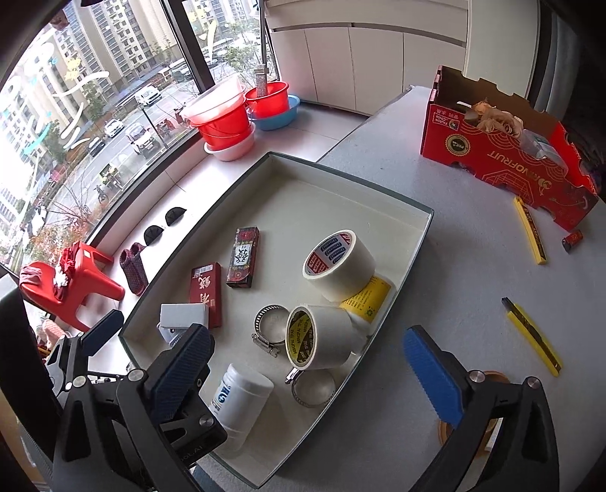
(1) What's the depth to the plain cream tape roll seen at [339, 267], in centimetres? Return JSON.
Solution: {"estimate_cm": 15.8}
(2) the plain cream tape roll seen at [339, 267] broader than 7 centimetres
Return JSON.
Solution: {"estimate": false}
(3) How far from the red cardboard box seen at [205, 287] is the plain cream tape roll seen at [339, 267], in centimetres? Return JSON.
Solution: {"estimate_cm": 13.9}
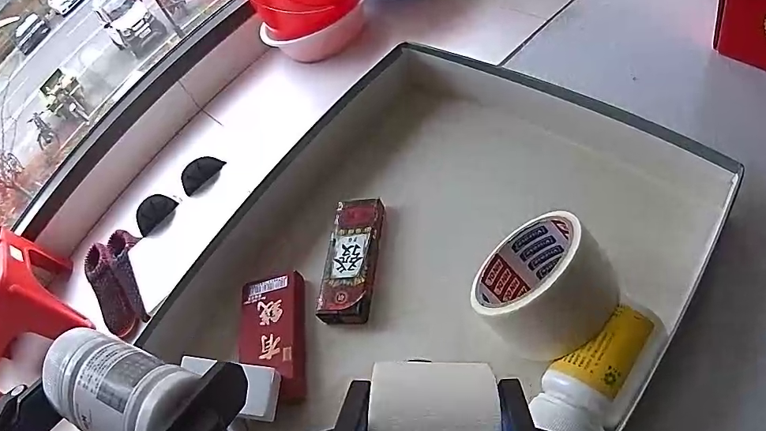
(4) What's the depth to the printed tape roll seen at [546, 290], in centimetres? Return JSON.
Solution: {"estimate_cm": 15.8}
(5) the printed tape roll seen at [546, 290] broader than 3.3 centimetres
Return JSON.
Solution: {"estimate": true}
